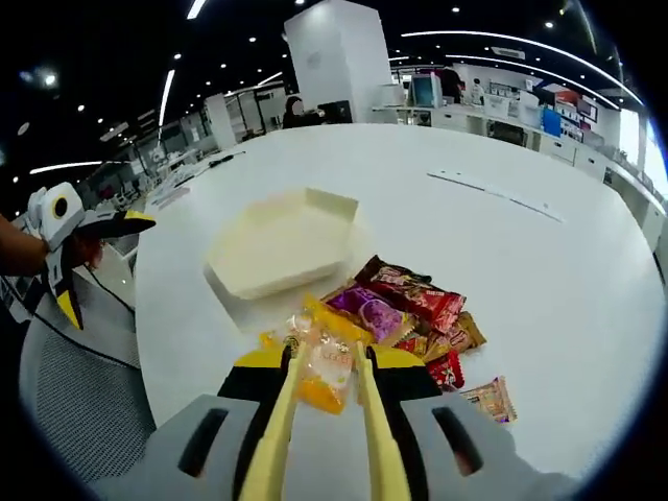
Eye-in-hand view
How far from the camera would you say the white oval table located at <501, 198> is? 29.9 cm
hey which is further back, the small loose packet located at <488, 398> or the cream hexagonal container located at <280, 245> the cream hexagonal container
Estimate the real-world distance between the small loose packet located at <488, 398> and the spot at pixel <289, 378>. 13.5 cm
How much distance separates the camera from the spot at pixel <478, 230>? 24.9 cm
I'd like the distance from the camera to the spot at pixel <437, 96>. 165.8 cm
